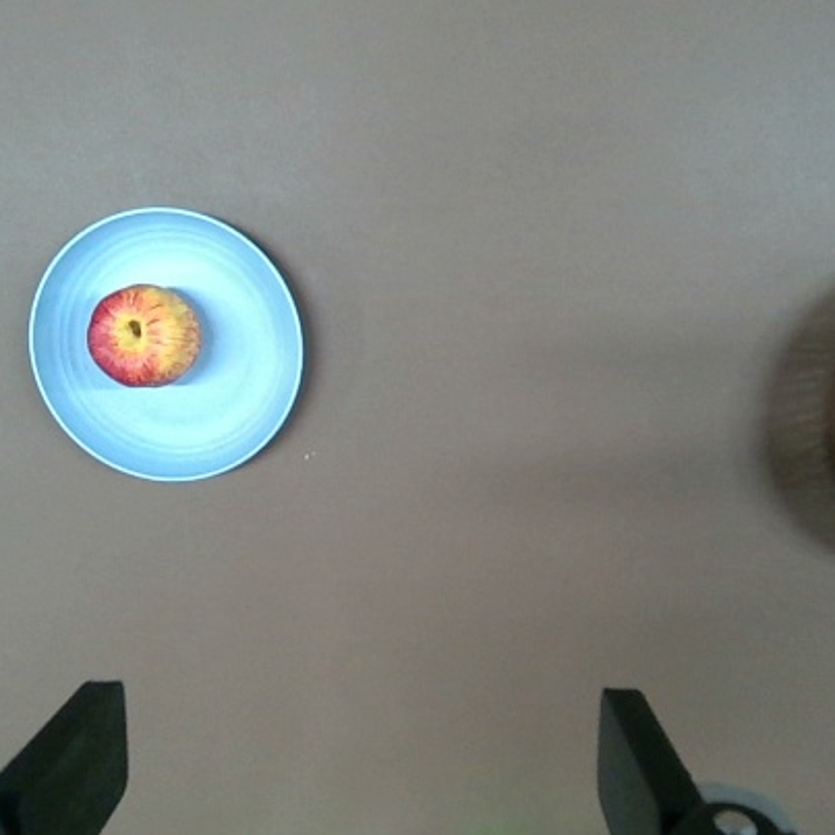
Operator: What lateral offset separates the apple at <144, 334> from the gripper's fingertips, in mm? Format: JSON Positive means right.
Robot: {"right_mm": -173}
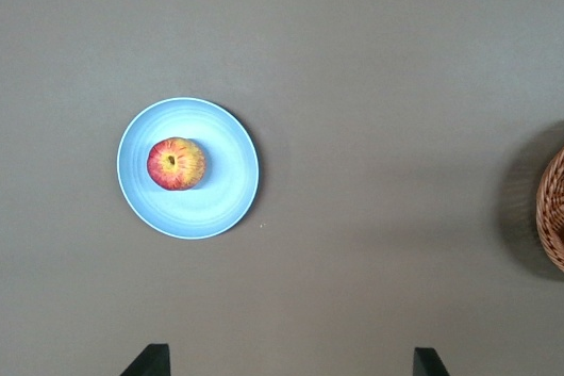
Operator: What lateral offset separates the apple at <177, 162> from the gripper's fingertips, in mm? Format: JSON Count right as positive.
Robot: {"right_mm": -174}
